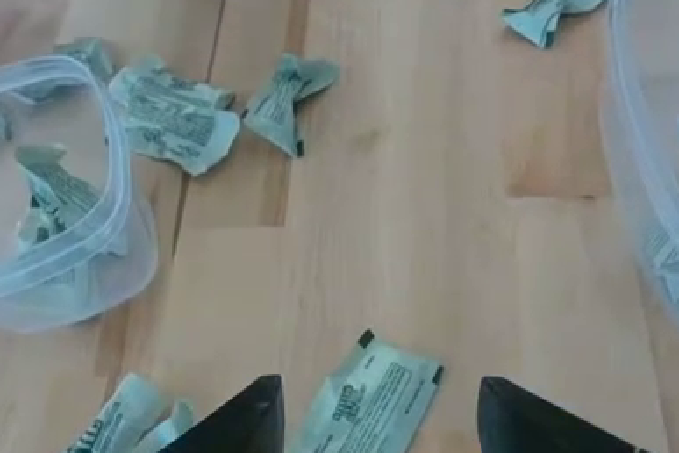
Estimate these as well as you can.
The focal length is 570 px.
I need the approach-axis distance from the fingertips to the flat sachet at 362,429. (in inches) 2.5
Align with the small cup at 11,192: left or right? left
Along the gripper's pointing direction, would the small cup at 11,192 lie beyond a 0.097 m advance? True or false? True.
